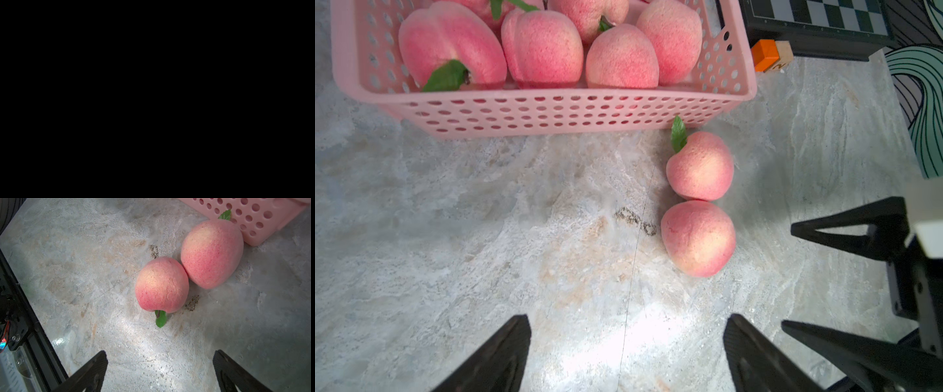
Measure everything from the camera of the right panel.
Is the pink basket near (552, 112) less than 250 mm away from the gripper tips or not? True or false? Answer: True
